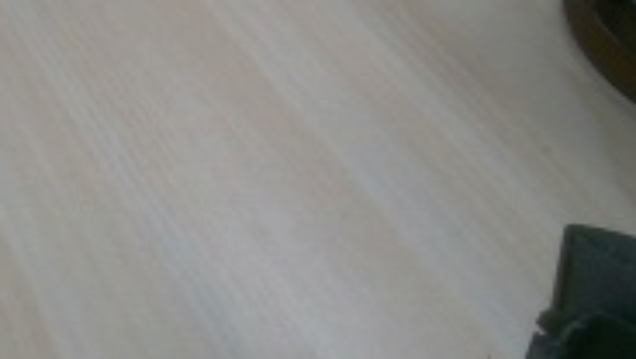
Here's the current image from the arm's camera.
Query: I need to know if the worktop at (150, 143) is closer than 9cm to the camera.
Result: no
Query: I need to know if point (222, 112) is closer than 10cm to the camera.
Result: no
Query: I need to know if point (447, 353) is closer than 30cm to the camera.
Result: yes
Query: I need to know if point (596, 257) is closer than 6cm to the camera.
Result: no
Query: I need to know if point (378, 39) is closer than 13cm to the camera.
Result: no
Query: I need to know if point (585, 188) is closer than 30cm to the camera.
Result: yes
